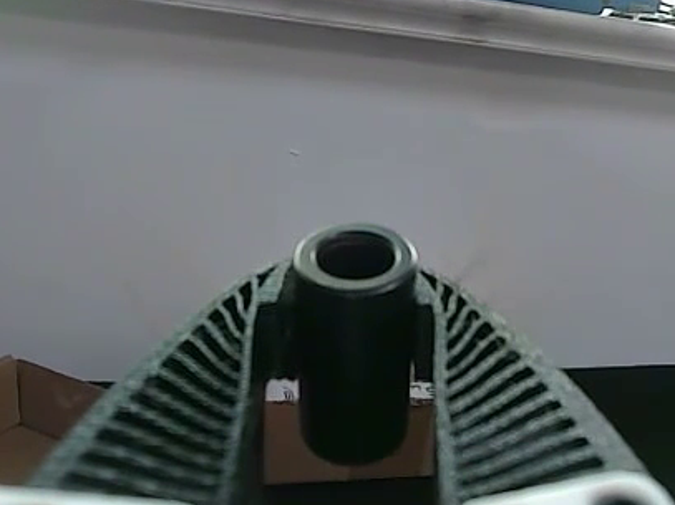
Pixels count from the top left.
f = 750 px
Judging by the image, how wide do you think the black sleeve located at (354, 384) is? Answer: around 0.021 m
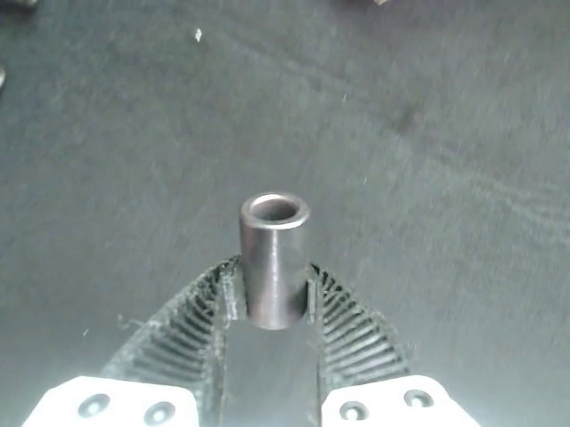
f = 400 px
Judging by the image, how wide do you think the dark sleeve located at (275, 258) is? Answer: around 0.019 m
